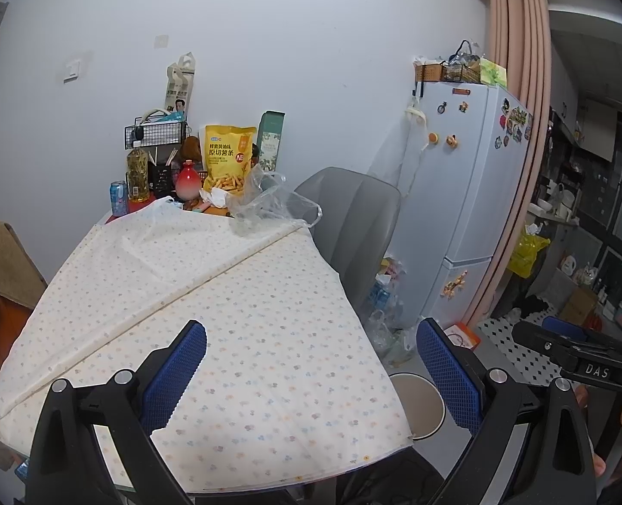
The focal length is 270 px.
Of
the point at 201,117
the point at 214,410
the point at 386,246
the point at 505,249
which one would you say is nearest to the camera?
the point at 214,410

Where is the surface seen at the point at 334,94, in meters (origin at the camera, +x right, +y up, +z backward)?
(0.113, 0.766, -1.119)

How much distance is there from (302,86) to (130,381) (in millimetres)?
1286

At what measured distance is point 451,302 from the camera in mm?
1308

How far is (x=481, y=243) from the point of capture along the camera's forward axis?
1.16 metres

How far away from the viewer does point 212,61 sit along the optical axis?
872 millimetres

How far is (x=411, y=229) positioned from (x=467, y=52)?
4.025 feet

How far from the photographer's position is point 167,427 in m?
0.24

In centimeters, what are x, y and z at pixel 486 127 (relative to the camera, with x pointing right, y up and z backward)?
(75.0, 53.2, -85.2)

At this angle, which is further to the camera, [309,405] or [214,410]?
[309,405]

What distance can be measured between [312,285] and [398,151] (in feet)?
3.63

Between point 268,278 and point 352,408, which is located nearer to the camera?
point 352,408

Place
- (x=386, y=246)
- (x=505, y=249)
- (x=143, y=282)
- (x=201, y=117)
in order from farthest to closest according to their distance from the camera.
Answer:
(x=505, y=249) > (x=201, y=117) > (x=386, y=246) > (x=143, y=282)

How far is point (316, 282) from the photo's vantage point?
0.58m

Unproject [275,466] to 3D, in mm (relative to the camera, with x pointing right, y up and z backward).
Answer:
(-41, -250, -230)

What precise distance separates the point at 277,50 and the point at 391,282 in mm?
1298

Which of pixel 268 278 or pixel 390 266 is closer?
pixel 268 278

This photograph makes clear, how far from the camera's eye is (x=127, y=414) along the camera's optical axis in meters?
0.05

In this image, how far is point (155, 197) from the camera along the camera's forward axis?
917mm

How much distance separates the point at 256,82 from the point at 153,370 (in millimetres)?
1229

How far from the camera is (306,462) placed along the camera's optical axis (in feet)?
0.79

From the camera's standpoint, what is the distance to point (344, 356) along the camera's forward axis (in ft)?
1.34

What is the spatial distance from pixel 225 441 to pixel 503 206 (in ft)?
4.83
